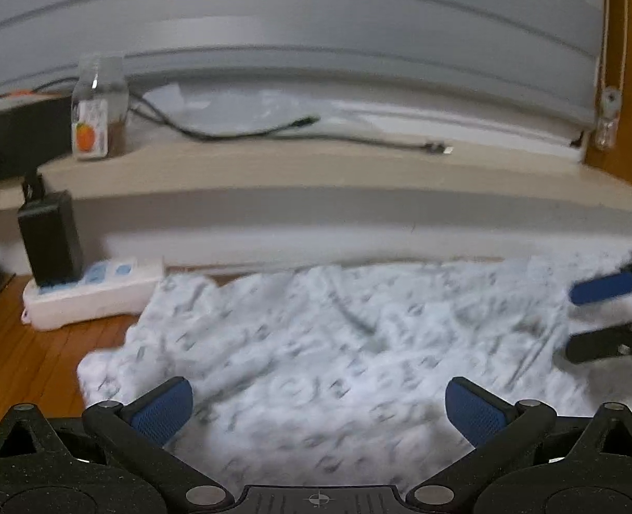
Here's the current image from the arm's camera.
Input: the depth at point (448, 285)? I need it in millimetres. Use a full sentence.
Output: Point (448, 285) sits 315 mm from the camera.
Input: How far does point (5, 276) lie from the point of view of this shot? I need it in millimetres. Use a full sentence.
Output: Point (5, 276) is at a depth of 310 mm.
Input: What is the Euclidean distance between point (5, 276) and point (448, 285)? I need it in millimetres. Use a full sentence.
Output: Going straight from point (5, 276) to point (448, 285) covers 434 mm.
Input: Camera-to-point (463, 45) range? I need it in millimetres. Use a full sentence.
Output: The z-distance from the camera to point (463, 45) is 365 mm.
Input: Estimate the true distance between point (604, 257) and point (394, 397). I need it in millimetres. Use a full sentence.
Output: Point (604, 257) and point (394, 397) sit about 415 mm from each other.
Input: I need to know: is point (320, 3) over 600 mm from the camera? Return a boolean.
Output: False
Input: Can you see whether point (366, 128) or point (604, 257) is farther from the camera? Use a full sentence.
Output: Comparing how far point (366, 128) and point (604, 257) are from the camera, the farther is point (604, 257).
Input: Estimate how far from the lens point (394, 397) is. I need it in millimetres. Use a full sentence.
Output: The camera's distance to point (394, 397) comes out to 192 mm.
